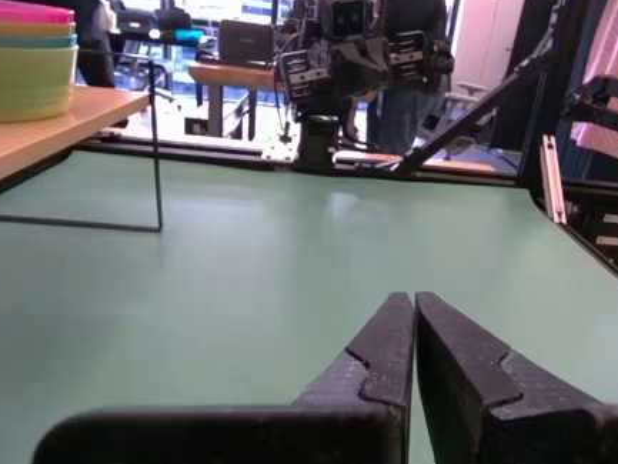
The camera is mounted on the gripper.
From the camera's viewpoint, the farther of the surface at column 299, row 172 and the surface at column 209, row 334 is the surface at column 299, row 172.
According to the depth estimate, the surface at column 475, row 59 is 4.64 m from the camera.
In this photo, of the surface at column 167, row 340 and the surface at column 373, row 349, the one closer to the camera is the surface at column 373, row 349.
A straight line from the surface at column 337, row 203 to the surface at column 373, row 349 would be 0.58 m long.
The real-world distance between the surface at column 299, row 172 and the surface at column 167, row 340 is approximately 0.45 m.
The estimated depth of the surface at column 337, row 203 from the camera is 0.65 m.
